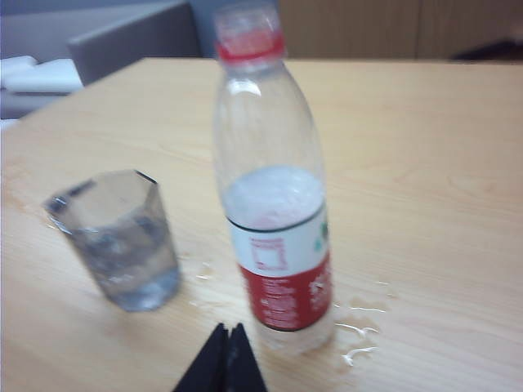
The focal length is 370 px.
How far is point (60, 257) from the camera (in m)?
0.403
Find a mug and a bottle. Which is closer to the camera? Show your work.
Mug: pixel (118, 242), depth ≈ 28.0 cm
Bottle: pixel (274, 211), depth ≈ 19.8 cm
Depths: 19.8 < 28.0
Closer: bottle
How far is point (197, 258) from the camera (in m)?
0.377
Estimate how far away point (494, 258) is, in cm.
33.1
